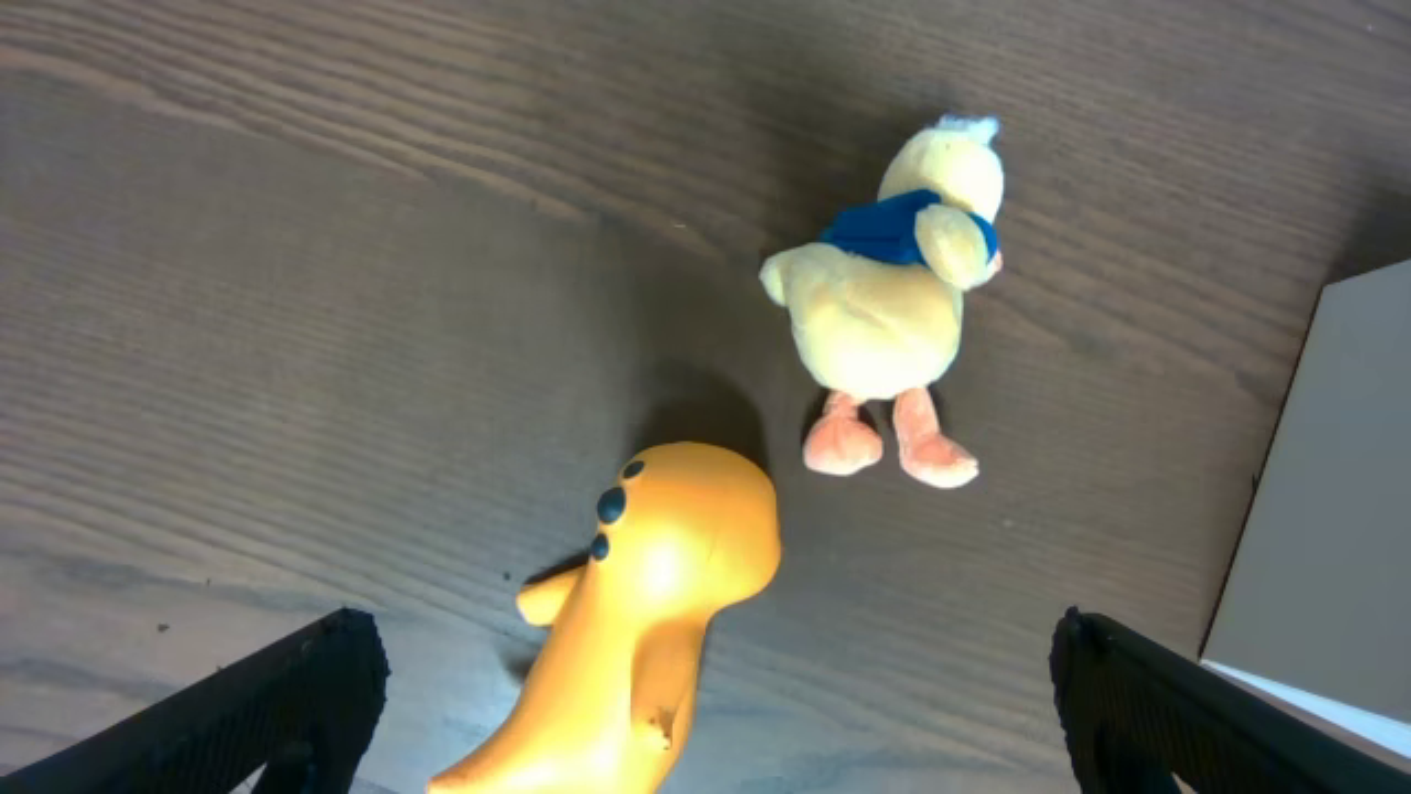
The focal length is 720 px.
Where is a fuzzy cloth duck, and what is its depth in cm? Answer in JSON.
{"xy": [869, 285], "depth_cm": 25.5}
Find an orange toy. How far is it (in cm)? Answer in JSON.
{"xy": [589, 737], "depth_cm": 22.1}
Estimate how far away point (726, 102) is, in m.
0.329
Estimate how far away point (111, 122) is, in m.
0.309
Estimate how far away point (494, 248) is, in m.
0.313
